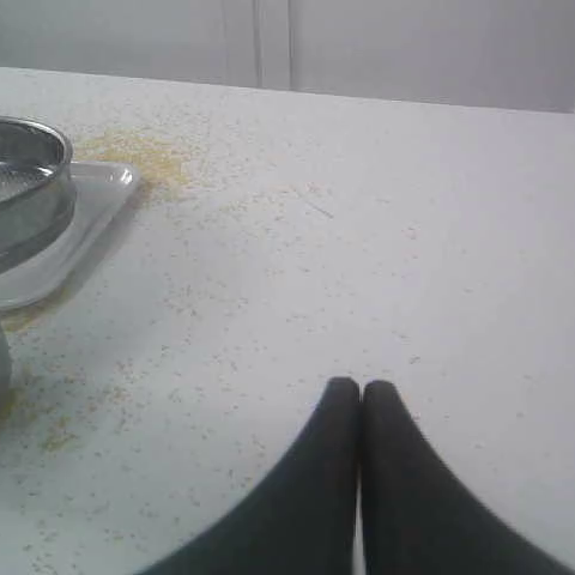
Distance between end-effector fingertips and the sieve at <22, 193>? ~356 mm
